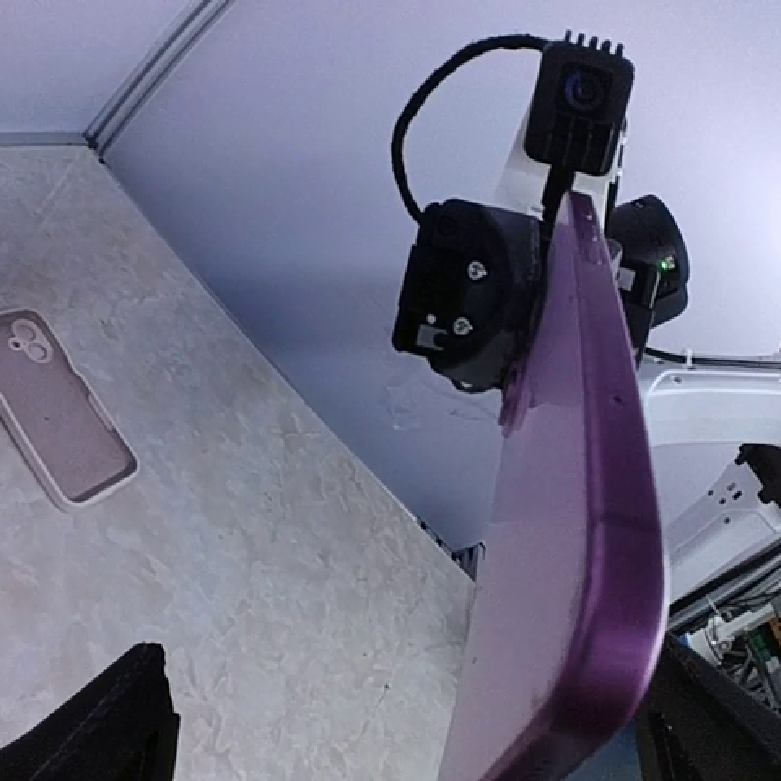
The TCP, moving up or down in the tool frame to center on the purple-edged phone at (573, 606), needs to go 52 mm up.
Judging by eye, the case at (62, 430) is 341 mm from the camera.
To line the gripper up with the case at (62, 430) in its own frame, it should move 223 mm to the left and 86 mm down.
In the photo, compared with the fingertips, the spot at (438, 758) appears lower.
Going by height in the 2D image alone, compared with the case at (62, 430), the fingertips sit lower.
